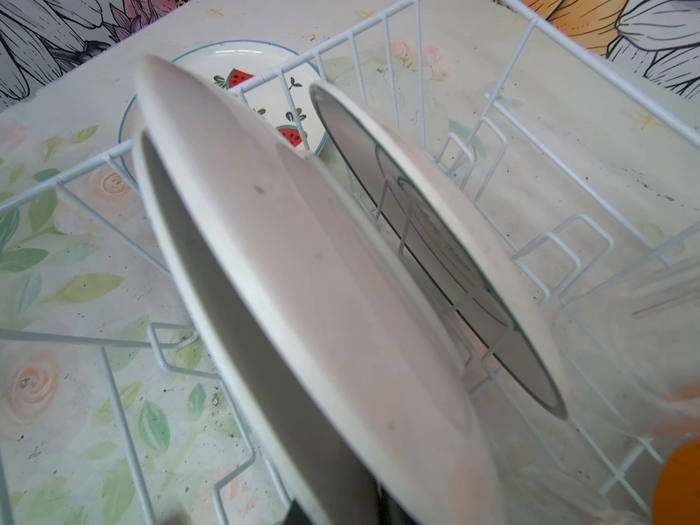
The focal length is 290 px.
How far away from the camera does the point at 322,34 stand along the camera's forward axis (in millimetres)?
372

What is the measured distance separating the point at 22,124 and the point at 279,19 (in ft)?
1.010

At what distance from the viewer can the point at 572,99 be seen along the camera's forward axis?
31.4cm

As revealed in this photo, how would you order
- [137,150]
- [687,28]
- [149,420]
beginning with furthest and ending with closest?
[687,28]
[149,420]
[137,150]

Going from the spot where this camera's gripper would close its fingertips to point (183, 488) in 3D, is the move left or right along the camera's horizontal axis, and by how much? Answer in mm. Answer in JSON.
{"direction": "left", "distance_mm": 114}

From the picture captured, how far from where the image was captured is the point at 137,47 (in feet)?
1.244

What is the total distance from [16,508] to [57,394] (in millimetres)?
68

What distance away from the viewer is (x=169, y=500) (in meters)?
0.192

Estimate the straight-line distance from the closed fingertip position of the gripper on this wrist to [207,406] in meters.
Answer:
0.168

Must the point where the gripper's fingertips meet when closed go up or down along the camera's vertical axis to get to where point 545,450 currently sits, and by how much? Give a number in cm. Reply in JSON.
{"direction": "down", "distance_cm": 6.4}

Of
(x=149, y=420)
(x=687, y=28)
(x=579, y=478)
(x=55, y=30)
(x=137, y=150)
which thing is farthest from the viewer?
(x=55, y=30)

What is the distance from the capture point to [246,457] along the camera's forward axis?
0.200 m

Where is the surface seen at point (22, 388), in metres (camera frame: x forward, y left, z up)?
(0.227, 0.251, -0.090)

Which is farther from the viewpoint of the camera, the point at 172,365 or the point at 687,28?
the point at 687,28

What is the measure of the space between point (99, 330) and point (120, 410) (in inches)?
2.64

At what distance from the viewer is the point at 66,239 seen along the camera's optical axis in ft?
0.909

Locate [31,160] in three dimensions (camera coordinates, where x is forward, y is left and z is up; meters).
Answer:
(0.317, 0.328, 0.098)

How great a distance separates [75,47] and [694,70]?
725 millimetres

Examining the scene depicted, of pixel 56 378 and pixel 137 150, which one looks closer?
pixel 137 150

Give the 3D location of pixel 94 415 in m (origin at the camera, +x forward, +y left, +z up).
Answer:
(0.216, 0.188, -0.106)

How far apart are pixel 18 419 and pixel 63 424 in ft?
0.117

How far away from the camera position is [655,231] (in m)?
0.251

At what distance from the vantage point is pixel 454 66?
341 millimetres

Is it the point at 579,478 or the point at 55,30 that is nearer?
the point at 579,478

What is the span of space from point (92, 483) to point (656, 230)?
479 mm

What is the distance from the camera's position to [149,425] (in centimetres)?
21.1

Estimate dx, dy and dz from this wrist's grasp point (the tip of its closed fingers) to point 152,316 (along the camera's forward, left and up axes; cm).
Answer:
(15.2, 16.3, 1.4)
